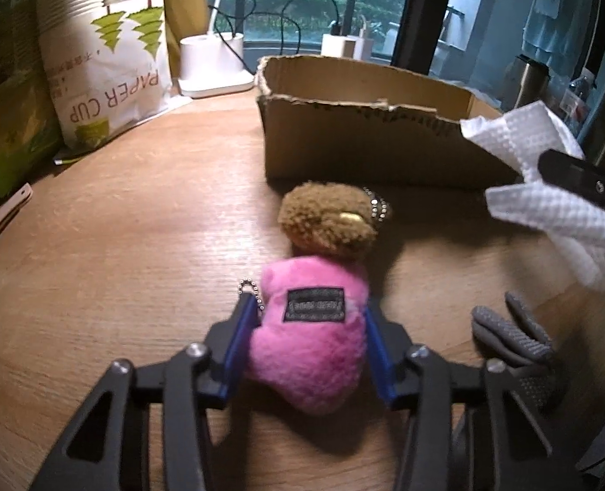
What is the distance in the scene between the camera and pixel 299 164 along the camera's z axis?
0.182 m

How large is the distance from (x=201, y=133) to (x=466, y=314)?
0.870 ft

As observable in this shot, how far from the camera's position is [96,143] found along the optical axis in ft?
0.642

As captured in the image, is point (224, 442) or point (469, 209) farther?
point (469, 209)

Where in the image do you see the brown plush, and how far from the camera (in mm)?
(329, 219), 120 mm

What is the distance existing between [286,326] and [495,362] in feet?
0.249

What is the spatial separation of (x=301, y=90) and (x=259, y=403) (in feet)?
0.882

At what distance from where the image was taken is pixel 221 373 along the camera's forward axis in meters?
0.072

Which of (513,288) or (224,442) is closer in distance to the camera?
(224,442)

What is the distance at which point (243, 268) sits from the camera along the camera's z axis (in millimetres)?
145

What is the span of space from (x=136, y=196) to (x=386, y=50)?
2.184 meters

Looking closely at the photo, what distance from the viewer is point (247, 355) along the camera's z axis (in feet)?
0.306

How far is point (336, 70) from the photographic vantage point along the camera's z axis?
0.751 feet

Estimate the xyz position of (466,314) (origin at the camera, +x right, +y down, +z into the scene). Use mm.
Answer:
(102, 44, 140)

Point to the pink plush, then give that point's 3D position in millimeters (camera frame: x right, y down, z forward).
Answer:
(312,345), at (3, 36, 90)

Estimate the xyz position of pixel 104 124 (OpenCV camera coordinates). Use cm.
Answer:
(-19.8, -11.7, 18.9)

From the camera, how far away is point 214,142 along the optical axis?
0.219 m

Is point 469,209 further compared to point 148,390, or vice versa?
point 469,209

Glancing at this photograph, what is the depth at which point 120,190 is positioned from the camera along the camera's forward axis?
17.0cm
